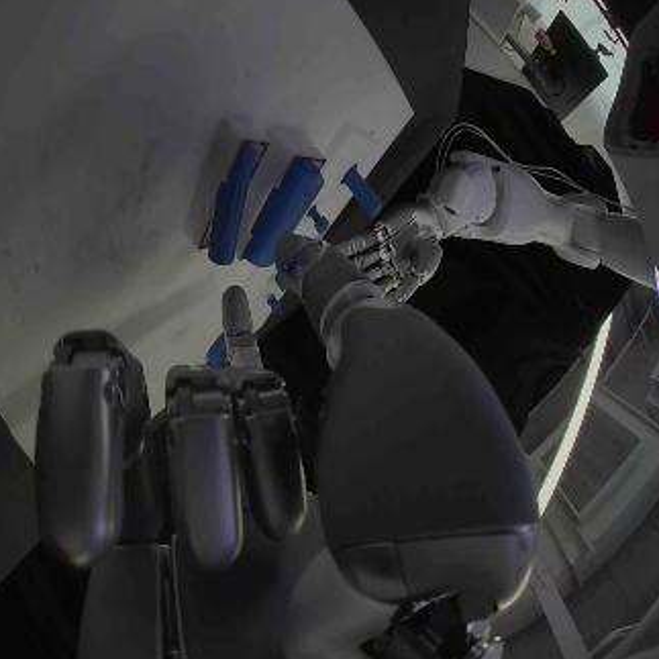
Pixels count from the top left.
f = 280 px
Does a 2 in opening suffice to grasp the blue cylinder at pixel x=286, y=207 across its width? Yes
